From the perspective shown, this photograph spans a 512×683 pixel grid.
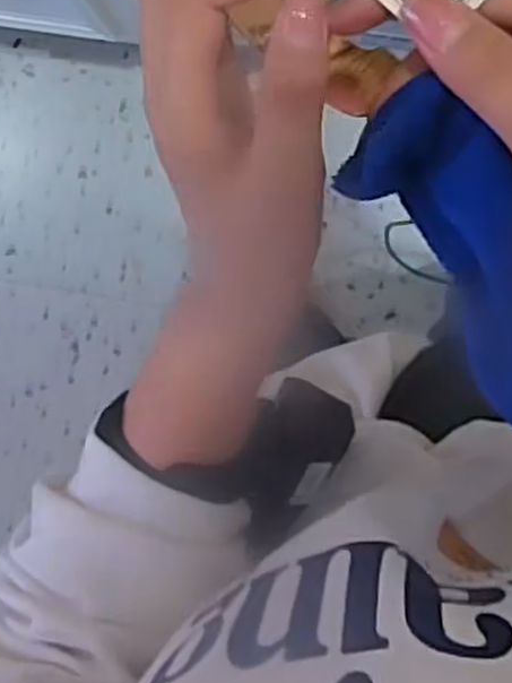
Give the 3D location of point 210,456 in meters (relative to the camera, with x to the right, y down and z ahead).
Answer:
(-0.018, 0.039, 0.325)

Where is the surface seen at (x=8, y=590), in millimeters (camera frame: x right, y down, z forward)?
(-97, 94, 349)

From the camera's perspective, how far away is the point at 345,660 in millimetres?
225

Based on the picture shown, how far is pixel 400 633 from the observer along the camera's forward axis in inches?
8.88

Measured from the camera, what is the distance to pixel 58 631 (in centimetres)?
33.3

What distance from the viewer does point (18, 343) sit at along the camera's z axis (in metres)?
1.346

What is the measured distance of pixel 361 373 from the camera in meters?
0.483

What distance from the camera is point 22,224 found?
1.320m

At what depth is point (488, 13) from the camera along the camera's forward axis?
0.227m

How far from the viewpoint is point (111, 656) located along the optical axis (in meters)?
0.327

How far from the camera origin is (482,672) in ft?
0.707
